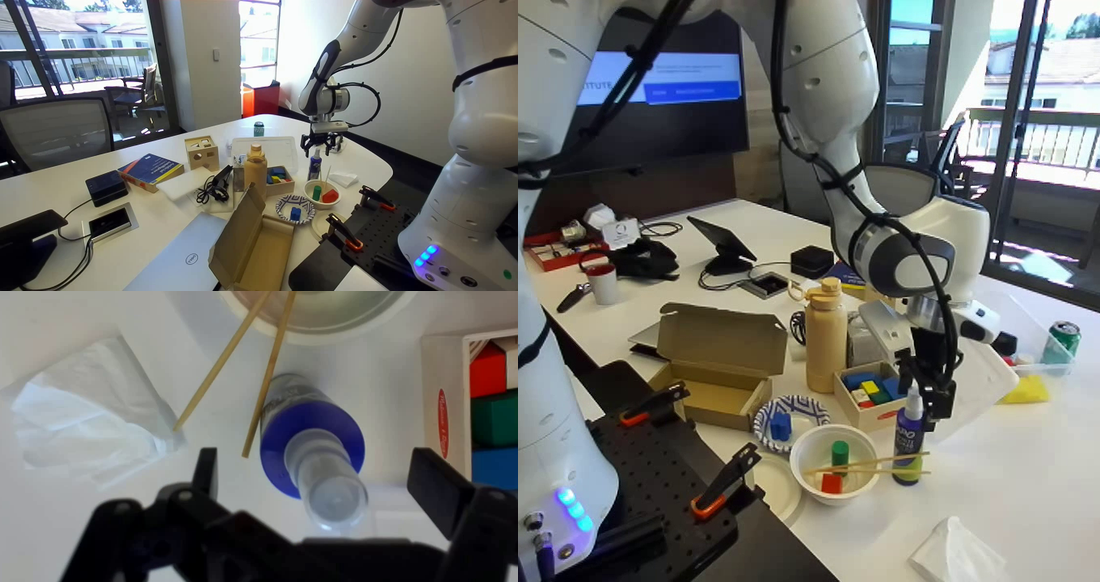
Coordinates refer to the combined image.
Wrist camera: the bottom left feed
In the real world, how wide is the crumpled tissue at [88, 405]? 13.2 centimeters
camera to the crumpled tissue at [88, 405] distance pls 28.6 centimeters
